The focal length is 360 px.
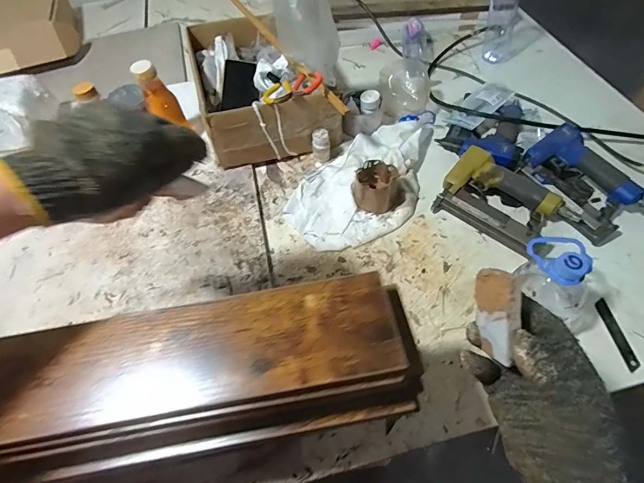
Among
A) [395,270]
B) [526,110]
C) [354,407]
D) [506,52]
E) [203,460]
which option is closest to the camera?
[354,407]

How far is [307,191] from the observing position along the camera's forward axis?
675 mm

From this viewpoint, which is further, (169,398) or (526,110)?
(526,110)

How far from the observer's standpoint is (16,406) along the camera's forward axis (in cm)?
27.5

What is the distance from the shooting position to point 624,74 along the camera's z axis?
1755mm

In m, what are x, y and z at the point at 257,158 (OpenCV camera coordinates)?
(-0.124, -0.160, 0.697)

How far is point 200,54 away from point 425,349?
730mm

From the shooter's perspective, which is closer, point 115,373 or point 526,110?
point 115,373

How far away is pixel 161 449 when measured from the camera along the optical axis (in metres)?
0.308

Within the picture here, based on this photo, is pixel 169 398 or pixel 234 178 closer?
pixel 169 398

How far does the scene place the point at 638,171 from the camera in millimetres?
635

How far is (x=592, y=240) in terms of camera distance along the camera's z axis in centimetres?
56.2

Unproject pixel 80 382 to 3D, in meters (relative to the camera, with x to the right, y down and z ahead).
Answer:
(-0.187, 0.109, 0.282)

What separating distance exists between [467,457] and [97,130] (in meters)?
1.260

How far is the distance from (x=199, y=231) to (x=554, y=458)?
557 millimetres

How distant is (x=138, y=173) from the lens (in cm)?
28.3

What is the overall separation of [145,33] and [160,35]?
4.3 centimetres

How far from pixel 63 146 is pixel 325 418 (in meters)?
0.293

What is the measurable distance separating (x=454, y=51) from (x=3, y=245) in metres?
1.030

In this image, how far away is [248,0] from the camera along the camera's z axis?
1.112 m

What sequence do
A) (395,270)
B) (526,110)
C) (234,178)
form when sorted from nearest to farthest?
(395,270), (234,178), (526,110)

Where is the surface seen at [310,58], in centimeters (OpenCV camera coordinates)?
(-2.0, -31.8, 63.0)

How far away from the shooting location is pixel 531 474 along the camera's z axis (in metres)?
0.255
